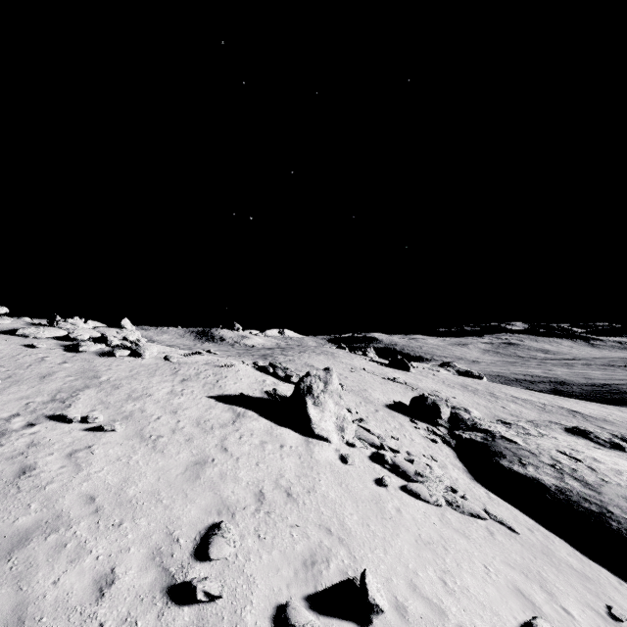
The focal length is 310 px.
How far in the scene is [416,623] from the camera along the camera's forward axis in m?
6.62

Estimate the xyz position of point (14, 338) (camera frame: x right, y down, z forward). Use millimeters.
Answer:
(-14671, 1225, 15367)

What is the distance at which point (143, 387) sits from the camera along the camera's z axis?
14180mm

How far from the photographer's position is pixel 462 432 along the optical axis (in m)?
22.5

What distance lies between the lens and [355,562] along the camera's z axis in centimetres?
771

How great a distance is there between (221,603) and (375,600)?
307cm

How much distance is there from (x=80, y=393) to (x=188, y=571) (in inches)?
361

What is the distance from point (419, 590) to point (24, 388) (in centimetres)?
1446

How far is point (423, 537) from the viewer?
970 cm

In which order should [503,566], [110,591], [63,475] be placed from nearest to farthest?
[110,591]
[63,475]
[503,566]

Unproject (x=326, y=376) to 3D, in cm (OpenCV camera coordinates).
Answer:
(70, 334, 1655)

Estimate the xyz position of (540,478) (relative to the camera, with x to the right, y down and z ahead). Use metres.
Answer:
(11.52, 8.38, 15.92)

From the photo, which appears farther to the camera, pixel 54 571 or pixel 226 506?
pixel 226 506

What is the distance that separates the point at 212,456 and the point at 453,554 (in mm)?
7963

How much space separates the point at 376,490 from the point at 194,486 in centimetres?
653

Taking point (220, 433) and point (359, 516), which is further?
point (220, 433)

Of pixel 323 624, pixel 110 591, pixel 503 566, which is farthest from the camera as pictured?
pixel 503 566

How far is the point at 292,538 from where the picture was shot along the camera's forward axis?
312 inches

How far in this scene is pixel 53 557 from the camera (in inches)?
231

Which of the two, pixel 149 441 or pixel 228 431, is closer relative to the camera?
pixel 149 441

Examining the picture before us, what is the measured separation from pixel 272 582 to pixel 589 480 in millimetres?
18056

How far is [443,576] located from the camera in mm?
8281

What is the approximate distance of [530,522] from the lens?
43.9 feet
